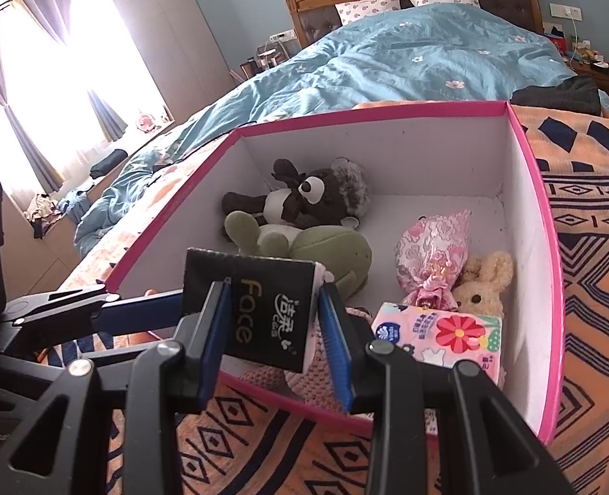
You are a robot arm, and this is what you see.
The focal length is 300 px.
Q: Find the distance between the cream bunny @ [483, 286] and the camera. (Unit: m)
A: I'd say 0.175 m.
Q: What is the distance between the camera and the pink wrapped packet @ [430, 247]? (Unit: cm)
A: The depth is 20.4 cm.
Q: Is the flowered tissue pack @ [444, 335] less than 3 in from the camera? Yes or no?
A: no
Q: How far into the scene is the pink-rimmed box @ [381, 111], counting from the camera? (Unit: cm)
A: Close to 24.2 cm.
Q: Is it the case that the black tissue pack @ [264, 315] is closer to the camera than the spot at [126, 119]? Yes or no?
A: yes
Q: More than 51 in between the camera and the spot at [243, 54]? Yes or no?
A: yes
